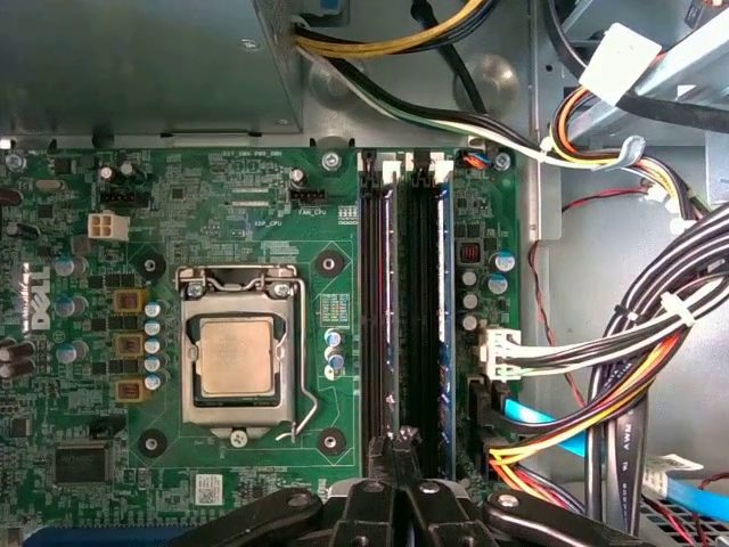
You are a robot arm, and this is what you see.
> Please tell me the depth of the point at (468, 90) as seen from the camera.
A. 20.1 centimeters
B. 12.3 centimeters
A
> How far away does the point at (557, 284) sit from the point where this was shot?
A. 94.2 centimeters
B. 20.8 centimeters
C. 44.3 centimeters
B
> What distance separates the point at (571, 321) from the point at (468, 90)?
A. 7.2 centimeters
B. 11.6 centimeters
B
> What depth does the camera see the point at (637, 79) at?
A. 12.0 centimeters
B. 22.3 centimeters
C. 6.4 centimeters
A
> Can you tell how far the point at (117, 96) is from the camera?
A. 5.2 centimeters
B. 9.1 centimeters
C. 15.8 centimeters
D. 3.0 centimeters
C
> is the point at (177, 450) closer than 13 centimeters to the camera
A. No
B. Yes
A
